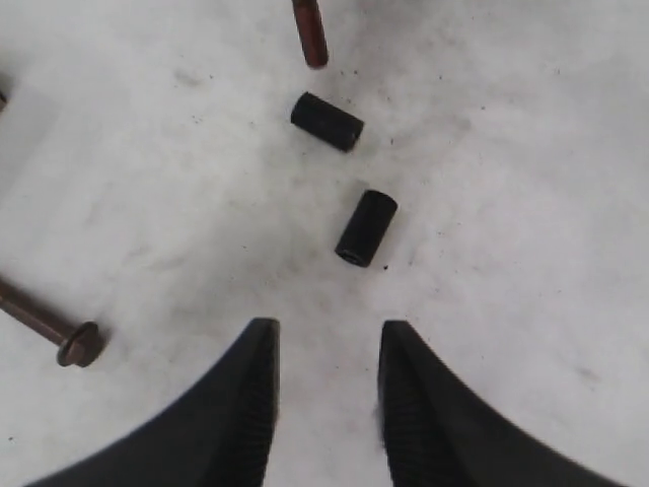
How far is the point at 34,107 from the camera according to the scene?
0.831 feet

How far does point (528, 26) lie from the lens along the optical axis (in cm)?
28.3

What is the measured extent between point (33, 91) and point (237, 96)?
0.102 metres

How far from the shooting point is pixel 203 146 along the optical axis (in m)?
0.251

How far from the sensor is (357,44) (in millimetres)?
274

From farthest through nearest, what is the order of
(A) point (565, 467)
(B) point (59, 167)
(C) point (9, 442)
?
1. (B) point (59, 167)
2. (C) point (9, 442)
3. (A) point (565, 467)

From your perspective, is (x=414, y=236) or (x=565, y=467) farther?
(x=414, y=236)

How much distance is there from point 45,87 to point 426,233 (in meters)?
0.206

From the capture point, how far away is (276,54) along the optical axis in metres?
0.270

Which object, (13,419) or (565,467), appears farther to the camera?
(13,419)

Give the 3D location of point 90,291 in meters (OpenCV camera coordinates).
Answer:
(-0.106, 0.032, 0.228)

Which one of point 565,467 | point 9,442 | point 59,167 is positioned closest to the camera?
point 565,467

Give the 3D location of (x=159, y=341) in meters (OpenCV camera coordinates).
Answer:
(-0.073, 0.053, 0.223)

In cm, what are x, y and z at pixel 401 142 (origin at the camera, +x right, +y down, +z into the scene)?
(3.9, -4.1, 25.8)

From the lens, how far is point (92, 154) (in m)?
0.247

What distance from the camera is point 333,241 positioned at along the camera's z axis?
0.240 m

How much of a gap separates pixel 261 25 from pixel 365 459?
22.2cm

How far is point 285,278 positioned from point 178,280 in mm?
49

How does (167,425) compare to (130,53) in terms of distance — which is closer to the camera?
(167,425)

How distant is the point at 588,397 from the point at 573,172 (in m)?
0.108

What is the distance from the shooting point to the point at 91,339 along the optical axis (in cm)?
21.1

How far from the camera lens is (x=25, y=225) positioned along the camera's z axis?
0.235 meters

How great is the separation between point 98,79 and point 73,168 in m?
0.050
